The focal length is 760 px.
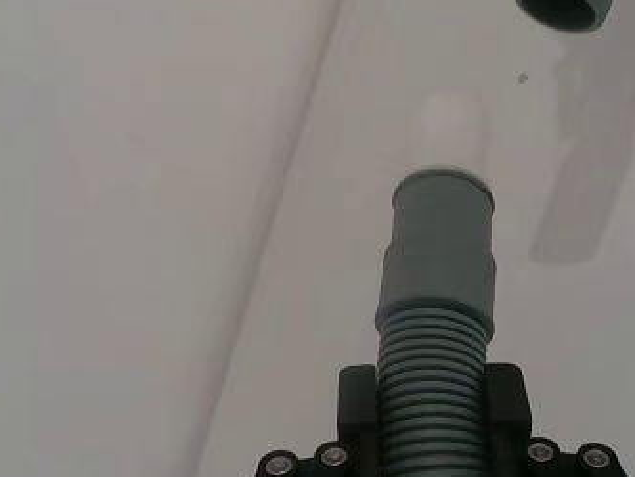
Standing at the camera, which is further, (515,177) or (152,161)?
(152,161)

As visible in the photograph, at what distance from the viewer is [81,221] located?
362 mm

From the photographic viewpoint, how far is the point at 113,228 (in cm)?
37.2

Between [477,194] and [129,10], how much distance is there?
278 mm

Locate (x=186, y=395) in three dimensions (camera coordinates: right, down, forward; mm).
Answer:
(-61, 74, 357)

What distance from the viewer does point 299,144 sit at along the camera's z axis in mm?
374

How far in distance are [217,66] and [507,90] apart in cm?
18.2

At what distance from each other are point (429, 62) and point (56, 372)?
21.9 centimetres

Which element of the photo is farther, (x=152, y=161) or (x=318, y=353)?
(x=152, y=161)

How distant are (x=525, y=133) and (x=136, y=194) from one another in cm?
19.5

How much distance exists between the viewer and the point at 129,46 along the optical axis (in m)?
0.386

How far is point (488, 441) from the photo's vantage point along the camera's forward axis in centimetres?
13.4

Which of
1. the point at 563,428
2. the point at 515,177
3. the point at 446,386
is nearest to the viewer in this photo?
the point at 446,386

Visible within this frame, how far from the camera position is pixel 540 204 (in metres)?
0.255

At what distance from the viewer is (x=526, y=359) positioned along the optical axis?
0.744ft

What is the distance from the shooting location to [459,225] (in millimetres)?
154

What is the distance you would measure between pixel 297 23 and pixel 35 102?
154 mm

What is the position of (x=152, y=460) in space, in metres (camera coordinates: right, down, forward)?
(-0.078, 0.105, 0.359)

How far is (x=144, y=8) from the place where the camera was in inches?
15.52

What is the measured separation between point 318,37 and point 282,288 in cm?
15.9

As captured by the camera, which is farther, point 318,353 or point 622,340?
point 318,353

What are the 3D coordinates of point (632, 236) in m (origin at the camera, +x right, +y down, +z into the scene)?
(0.097, -0.001, 0.224)

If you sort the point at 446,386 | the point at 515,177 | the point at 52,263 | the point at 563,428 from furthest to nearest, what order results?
1. the point at 52,263
2. the point at 515,177
3. the point at 563,428
4. the point at 446,386
